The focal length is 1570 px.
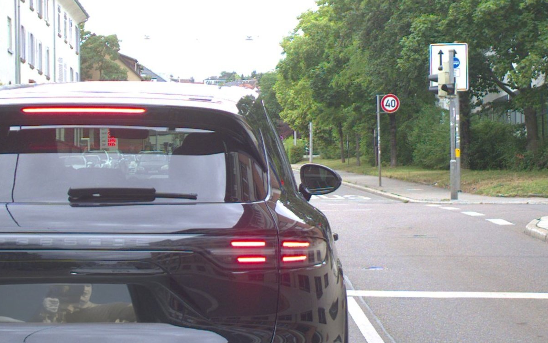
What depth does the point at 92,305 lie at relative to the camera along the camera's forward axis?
5.29m

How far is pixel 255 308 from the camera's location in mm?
5392

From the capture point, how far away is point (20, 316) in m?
5.33

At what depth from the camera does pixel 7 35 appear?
6937 cm

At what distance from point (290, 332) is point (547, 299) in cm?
892

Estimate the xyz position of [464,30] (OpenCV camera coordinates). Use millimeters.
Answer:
(5262, -3851, 43386)

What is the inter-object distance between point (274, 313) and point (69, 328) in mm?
694

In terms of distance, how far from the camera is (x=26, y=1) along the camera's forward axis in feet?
250

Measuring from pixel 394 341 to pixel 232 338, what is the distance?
5786mm

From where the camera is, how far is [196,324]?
541 centimetres

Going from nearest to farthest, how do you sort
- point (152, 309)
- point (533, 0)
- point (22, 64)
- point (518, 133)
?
point (152, 309) → point (533, 0) → point (518, 133) → point (22, 64)

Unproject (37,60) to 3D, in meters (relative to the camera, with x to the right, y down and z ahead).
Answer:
(-12.01, -5.56, 79.47)

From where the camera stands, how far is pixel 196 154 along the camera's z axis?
546cm

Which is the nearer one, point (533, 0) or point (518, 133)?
point (533, 0)

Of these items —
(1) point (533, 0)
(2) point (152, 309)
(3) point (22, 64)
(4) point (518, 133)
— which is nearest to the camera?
(2) point (152, 309)

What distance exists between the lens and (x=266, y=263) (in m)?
5.37

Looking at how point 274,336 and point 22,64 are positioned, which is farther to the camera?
point 22,64

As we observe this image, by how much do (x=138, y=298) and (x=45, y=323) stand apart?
32 centimetres

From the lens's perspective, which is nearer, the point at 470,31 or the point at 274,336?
the point at 274,336

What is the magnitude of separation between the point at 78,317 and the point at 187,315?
14.6 inches

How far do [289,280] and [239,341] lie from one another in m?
0.30

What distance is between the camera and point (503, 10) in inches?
1605

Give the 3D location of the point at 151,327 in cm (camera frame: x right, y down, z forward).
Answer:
(-41, 52, 530)
